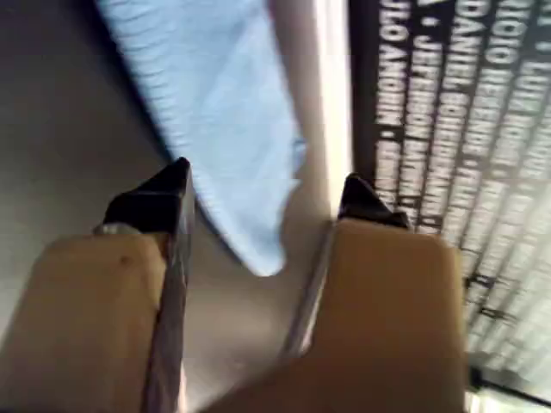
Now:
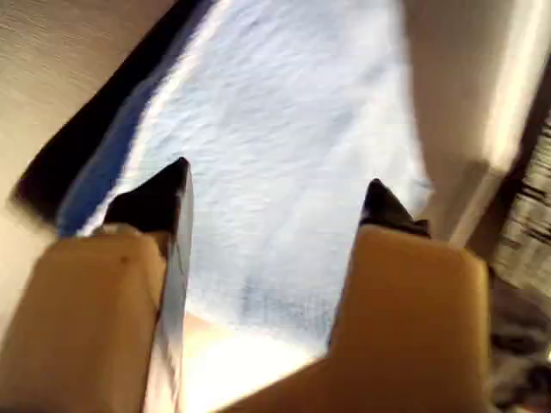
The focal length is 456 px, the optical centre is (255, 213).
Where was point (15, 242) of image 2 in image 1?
out of view
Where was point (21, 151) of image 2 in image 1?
out of view
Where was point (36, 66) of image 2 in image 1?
out of view
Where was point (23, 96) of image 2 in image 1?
out of view
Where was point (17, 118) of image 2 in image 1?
out of view
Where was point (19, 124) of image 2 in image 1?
out of view
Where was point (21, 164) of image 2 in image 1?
out of view
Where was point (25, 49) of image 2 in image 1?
out of view
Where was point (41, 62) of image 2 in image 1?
out of view
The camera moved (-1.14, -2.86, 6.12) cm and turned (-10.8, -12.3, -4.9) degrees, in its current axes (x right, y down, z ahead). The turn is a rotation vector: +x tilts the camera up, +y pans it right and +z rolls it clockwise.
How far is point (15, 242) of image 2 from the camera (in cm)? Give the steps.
Same point in image 1: out of view, so can't triangulate
Depth by eye ≈ 21.1 cm
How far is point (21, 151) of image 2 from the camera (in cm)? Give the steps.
Same point in image 1: out of view, so can't triangulate
Depth by eye ≈ 19.1 cm
